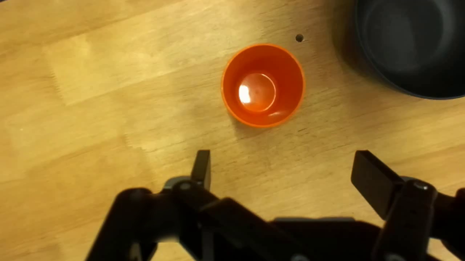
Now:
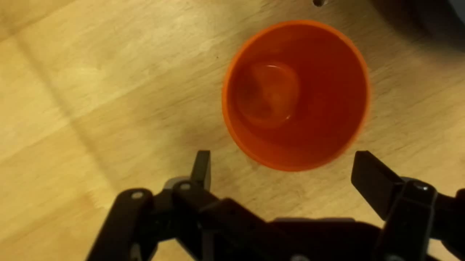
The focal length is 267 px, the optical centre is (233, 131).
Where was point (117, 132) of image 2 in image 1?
[153, 98]
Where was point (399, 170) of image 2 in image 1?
[339, 162]
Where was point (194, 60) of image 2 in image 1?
[212, 61]
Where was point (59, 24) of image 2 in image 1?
[133, 24]
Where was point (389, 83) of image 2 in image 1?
[339, 100]
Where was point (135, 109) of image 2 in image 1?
[168, 85]
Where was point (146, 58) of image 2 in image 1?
[182, 54]
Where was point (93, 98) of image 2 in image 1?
[143, 73]
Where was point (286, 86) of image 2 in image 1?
[269, 88]
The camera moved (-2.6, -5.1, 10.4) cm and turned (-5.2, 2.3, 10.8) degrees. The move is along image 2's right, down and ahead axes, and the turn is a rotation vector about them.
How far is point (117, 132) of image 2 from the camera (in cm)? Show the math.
Match in image 1: (153, 98)
Lens distortion: small
Without the rotation = (153, 98) rotated by (5.2, -2.3, -10.8) degrees = (133, 90)
Parallax in y = 90 - 132 = -42 px
Pixels from centre = 90 - 131 = -41 px
Depth = (focal length * move down - pixels from centre * move ahead) / parallax = (267 * (-5.1) - (-41) * 10.4) / (-42) = (-1361.7 - (-426.4)) / (-42) = -935.3 / (-42) = 22.3 cm
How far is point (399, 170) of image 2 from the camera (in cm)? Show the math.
Match in image 1: (339, 162)
Lens distortion: small
Without the rotation = (339, 162) rotated by (5.2, -2.3, -10.8) degrees = (328, 118)
Parallax in x = 328 - 399 = -71 px
Pixels from centre = 328 - 233 = 95 px
Depth = (focal length * move right - pixels from centre * move ahead) / parallax = (267 * (-2.6) - 95 * 10.4) / (-71) = (-694.2 - 988) / (-71) = -1682.2 / (-71) = 23.7 cm
